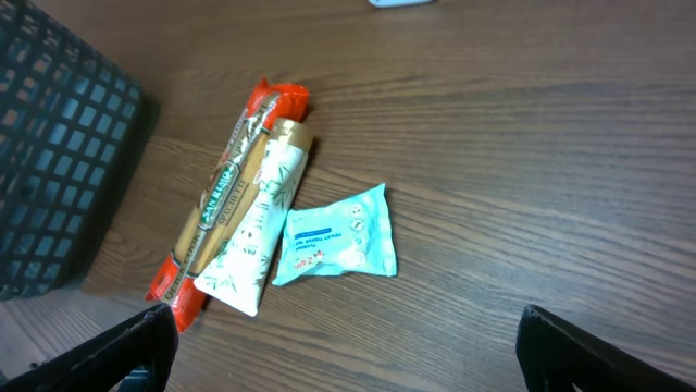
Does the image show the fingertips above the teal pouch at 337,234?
no
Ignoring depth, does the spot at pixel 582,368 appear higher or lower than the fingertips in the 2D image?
lower
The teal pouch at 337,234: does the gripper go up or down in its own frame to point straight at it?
down
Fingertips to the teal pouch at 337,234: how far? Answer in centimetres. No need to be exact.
24
